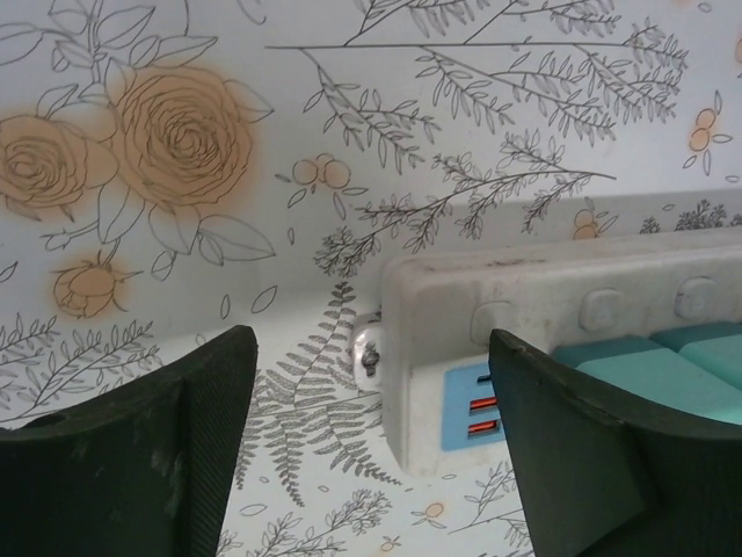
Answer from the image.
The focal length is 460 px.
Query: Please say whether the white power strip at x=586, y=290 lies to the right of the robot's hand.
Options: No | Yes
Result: Yes
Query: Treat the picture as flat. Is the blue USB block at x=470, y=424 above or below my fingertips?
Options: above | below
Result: below
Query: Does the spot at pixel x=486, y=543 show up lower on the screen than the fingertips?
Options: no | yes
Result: yes
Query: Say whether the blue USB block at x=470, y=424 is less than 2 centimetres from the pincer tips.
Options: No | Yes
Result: No
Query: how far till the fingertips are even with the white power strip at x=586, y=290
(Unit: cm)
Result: 1.6 centimetres
